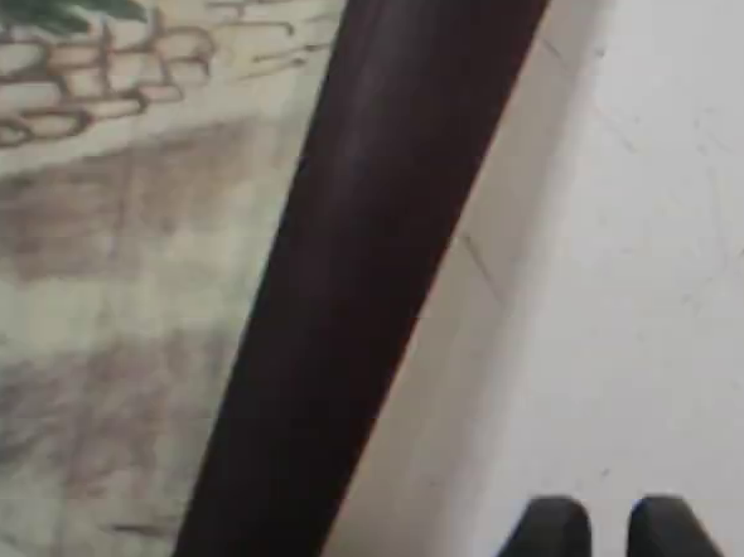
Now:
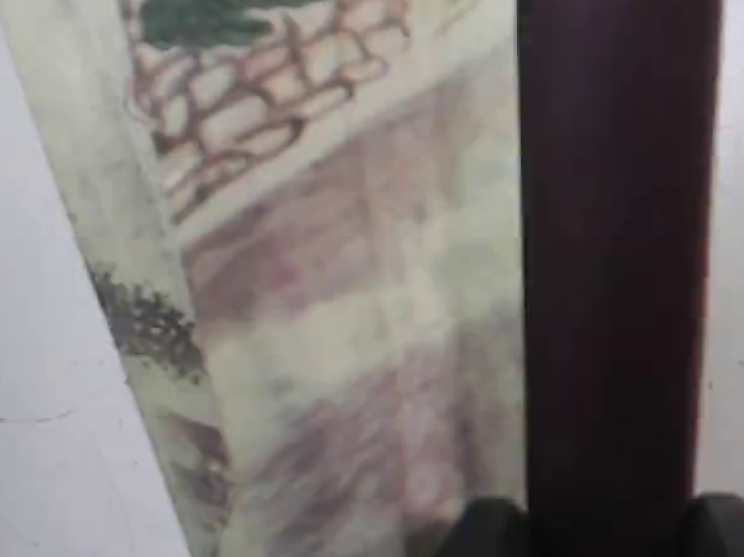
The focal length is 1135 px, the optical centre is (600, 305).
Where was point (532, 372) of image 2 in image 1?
moved
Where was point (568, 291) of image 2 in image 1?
moved
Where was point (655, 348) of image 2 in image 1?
moved
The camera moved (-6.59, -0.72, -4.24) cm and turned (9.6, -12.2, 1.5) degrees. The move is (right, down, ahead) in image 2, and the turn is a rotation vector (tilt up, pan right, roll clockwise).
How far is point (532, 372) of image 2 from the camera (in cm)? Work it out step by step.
In image 1: it moved, so can't triangulate
Depth ≈ 10.1 cm
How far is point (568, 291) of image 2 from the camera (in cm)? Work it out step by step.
In image 1: it moved, so can't triangulate
Depth ≈ 9.7 cm
